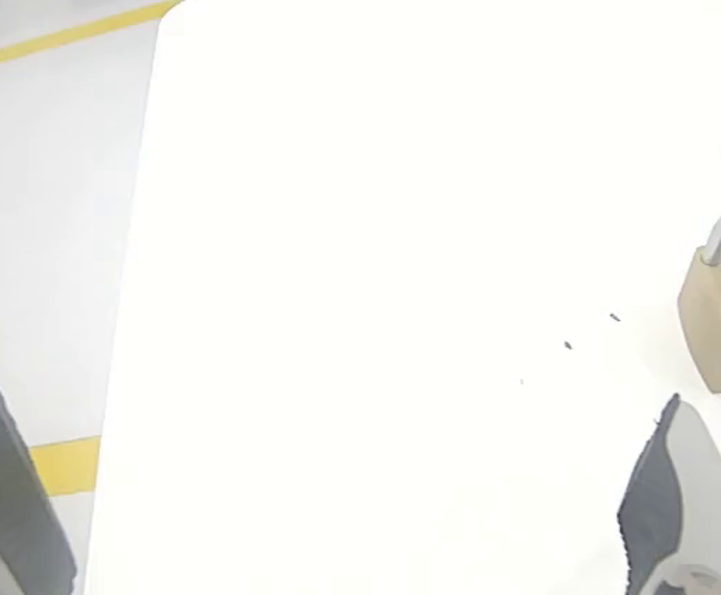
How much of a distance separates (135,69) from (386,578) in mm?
2027

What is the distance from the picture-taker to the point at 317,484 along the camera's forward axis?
263mm

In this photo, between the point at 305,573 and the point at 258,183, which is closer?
the point at 305,573

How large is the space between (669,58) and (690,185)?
0.096 meters

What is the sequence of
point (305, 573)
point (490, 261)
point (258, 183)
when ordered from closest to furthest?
point (305, 573) → point (490, 261) → point (258, 183)

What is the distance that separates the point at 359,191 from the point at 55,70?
2071 millimetres

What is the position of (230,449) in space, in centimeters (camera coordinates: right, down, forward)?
(-5.5, 6.5, 28.1)

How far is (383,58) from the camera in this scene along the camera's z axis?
1.408ft

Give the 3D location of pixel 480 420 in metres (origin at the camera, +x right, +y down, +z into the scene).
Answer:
(0.048, 0.049, 0.266)

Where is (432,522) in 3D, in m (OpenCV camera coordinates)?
(0.027, 0.083, 0.243)

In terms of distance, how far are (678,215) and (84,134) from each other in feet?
5.946

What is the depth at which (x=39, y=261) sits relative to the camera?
154.2 centimetres

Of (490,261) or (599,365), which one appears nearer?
(599,365)

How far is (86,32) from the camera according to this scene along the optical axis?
2205 mm

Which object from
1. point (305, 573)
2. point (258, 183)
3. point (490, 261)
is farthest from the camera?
point (258, 183)

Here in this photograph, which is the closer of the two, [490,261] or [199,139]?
[490,261]

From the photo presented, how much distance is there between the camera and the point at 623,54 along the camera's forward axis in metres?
0.383

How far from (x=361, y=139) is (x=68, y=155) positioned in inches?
64.23

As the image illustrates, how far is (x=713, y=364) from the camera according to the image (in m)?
0.246

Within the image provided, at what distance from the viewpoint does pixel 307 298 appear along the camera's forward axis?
324 mm

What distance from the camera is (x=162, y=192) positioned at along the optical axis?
397 mm

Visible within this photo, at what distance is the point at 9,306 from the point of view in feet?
4.816

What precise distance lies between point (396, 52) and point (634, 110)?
150 millimetres
